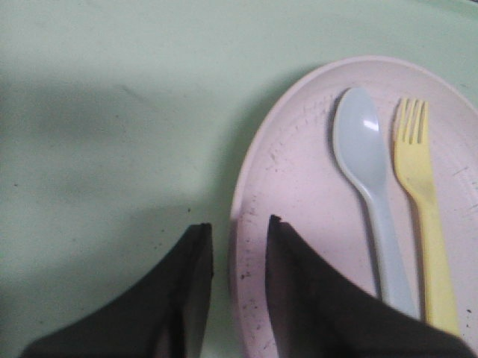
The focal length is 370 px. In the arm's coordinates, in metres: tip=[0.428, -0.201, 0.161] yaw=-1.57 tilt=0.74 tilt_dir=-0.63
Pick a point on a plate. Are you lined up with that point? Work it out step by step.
Plate: at (291, 179)
Where the gripper would land if it went straight down: (221, 266)
Offset right in the picture ~ 0.043 m
Offset up in the picture ~ 0.038 m
Picture right, in the arm's axes = (cos(yaw), sin(yaw)) = (cos(-1.57), sin(-1.57)) = (0.001, -1.000)
Picture up, in the arm's axes = (-sin(yaw), cos(yaw)) = (1.000, 0.001)
Move = offset right * picture right + offset up * picture up = 0.043 * (0.001, -1.000) + 0.038 * (1.000, 0.001) = (0.038, -0.043) m
New position = tip + move = (0.428, -0.201) + (0.038, -0.043) = (0.466, -0.244) m
Length of the move = sqrt(0.038**2 + (-0.043)**2) = 0.057 m
Lined up (within 0.02 m)? 0.057 >= 0.02, so no
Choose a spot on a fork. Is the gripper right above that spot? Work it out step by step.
Fork: at (414, 171)
Where the gripper would land if it went straight down: (221, 266)
Offset right in the picture ~ 0.123 m
Offset up in the picture ~ 0.050 m
Picture right, in the arm's axes = (cos(yaw), sin(yaw)) = (cos(-1.57), sin(-1.57)) = (0.001, -1.000)
Picture up, in the arm's axes = (-sin(yaw), cos(yaw)) = (1.000, 0.001)
Move = offset right * picture right + offset up * picture up = 0.123 * (0.001, -1.000) + 0.050 * (1.000, 0.001) = (0.050, -0.123) m
New position = tip + move = (0.428, -0.201) + (0.050, -0.123) = (0.478, -0.324) m
Length of the move = sqrt(0.050**2 + (-0.123)**2) = 0.133 m
Lined up (within 0.02 m)? 0.133 >= 0.02, so no
